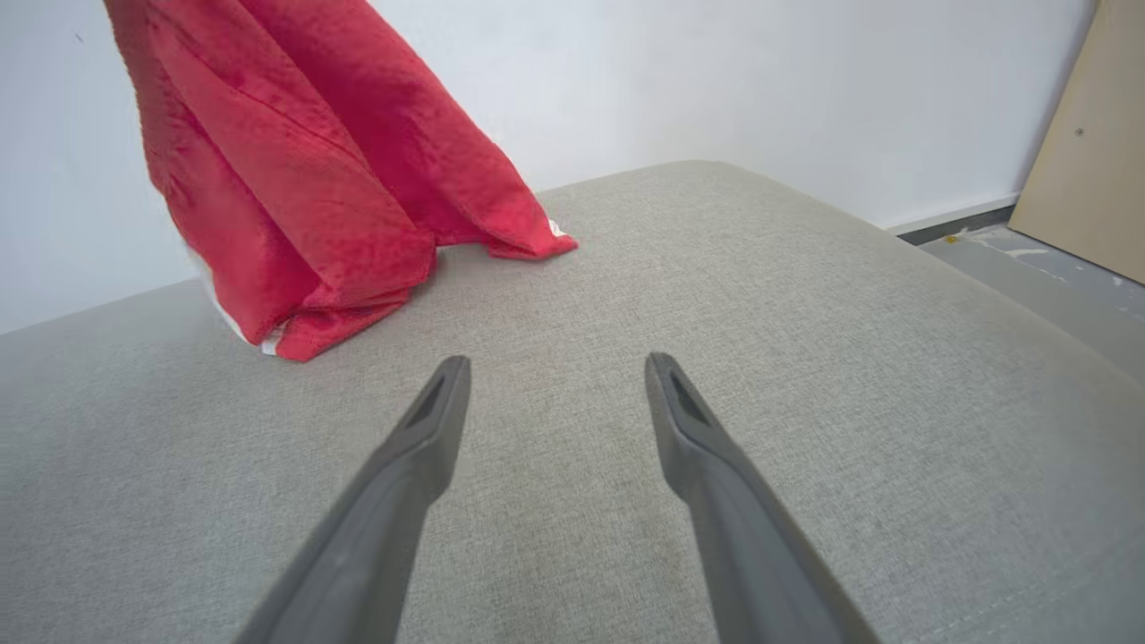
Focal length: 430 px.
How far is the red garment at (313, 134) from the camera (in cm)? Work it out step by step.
True size ≈ 16.4 cm
Opposite edges: (164, 197), (439, 82)
Size in the image = √((439 - 164)² + (197 - 82)²) = 298 px
Distance = focal length · true size / size in the image = 430 · 16.4 / 298 = 23.7 cm
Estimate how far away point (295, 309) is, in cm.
27.8
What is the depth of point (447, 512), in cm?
19.5
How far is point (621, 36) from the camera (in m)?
0.576
